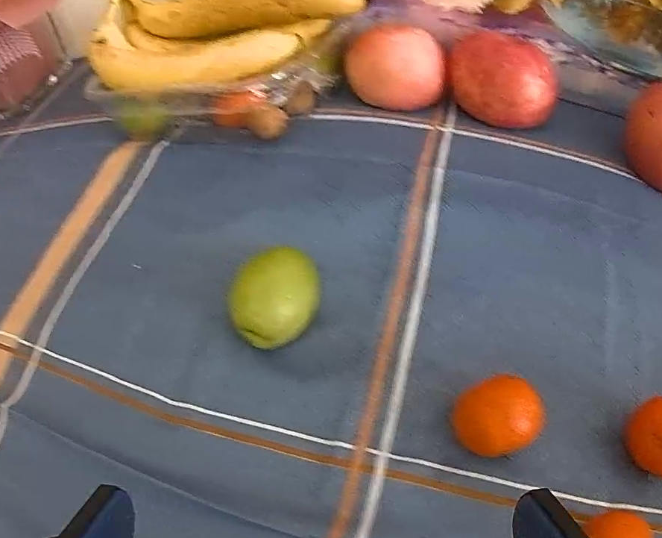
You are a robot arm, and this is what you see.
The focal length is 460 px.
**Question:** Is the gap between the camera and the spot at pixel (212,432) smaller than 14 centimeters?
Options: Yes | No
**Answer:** No

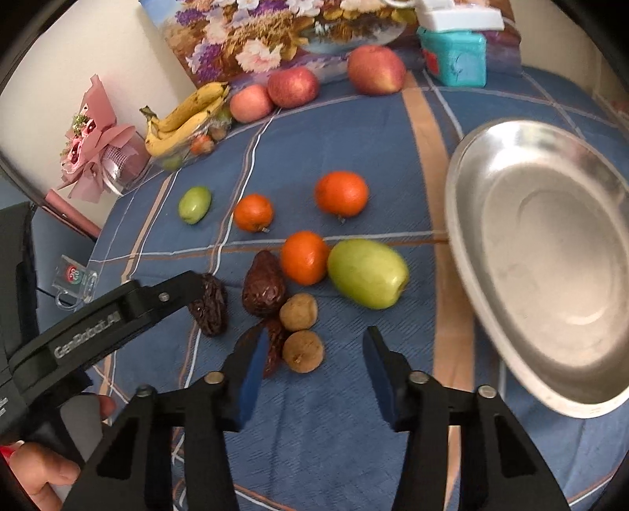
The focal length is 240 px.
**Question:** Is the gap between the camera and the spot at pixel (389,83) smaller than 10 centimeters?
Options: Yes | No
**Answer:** No

